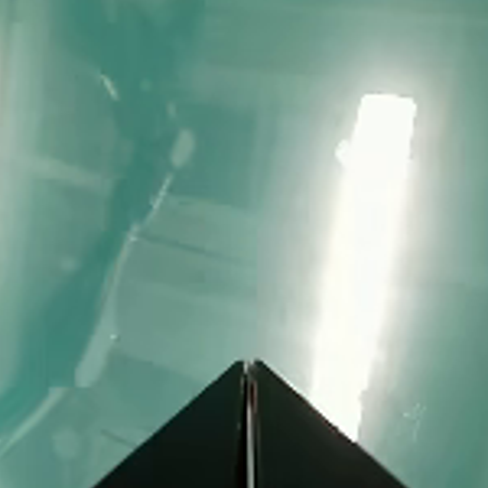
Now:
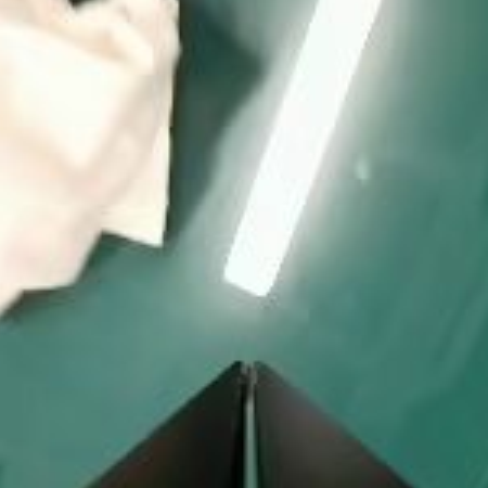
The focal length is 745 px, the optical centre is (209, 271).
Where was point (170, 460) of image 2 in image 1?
on the gripper
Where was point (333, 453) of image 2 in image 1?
on the gripper
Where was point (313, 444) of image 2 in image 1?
on the gripper
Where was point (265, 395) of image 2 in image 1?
on the gripper
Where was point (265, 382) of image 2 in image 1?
on the gripper
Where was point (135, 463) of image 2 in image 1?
on the gripper
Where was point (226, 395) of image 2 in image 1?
on the gripper
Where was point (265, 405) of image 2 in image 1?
on the gripper
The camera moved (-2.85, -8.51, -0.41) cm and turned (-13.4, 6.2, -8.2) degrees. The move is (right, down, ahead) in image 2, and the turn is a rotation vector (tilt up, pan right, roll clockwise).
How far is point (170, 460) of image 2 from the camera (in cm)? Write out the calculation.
Match in image 1: it moves with the camera, so can't triangulate
Estimated depth ≈ 11.6 cm
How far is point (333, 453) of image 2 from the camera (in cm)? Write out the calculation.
Match in image 1: it moves with the camera, so can't triangulate
Estimated depth ≈ 11.8 cm
